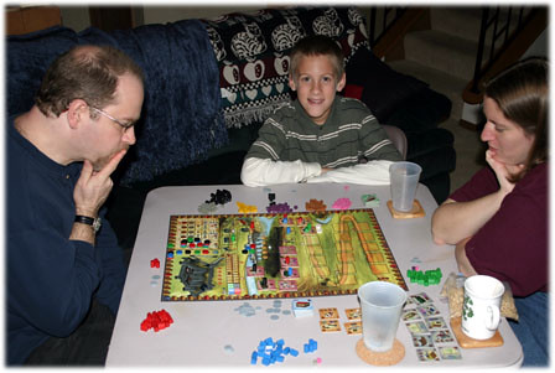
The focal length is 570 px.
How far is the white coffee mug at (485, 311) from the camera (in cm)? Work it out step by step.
Edge pixels: (485, 275), (477, 340)
Real span ≈ 15.3 cm
Span in pixels = √((485 - 477)² + (340 - 275)²) = 65 px
Depth = focal length · real span / span in pixels = 570 · 15.3 / 65 = 134.2 cm
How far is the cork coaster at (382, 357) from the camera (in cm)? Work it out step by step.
Edge pixels: (355, 351), (405, 352)
Real span ≈ 11.5 cm
Span in pixels = √((405 - 355)² + (352 - 351)²) = 50 px
Depth = focal length · real span / span in pixels = 570 · 11.5 / 50 = 131.1 cm
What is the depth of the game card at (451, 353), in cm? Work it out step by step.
Edge pixels: (438, 351), (460, 351)
Real span ≈ 5.0 cm
Span in pixels = 460 - 438 = 22 px
Depth = focal length · real span / span in pixels = 570 · 5.0 / 22 = 129.5 cm
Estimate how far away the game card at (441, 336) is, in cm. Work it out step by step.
Edge pixels: (432, 338), (453, 336)
Real span ≈ 5.1 cm
Span in pixels = √((453 - 432)² + (338 - 336)²) = 21 px
Depth = focal length · real span / span in pixels = 570 · 5.1 / 21 = 138.4 cm
